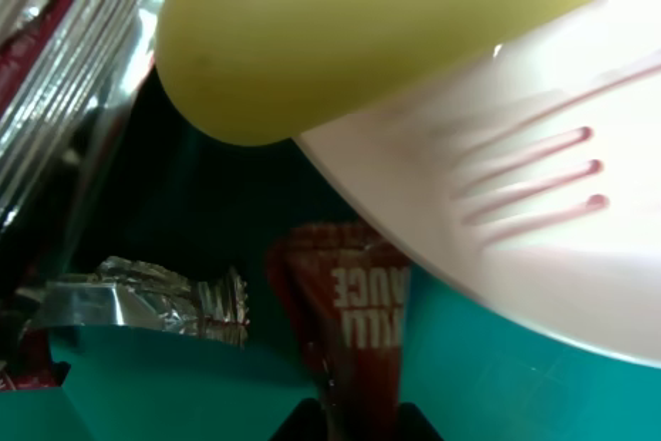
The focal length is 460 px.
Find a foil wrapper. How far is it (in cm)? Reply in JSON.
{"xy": [132, 293], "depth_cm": 9.7}
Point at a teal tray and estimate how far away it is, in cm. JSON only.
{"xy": [580, 431], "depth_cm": 10.6}
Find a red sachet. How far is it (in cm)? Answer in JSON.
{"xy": [337, 265], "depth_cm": 8.2}
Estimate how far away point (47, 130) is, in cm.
5.6
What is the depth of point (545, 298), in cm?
7.7
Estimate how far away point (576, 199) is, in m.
0.082
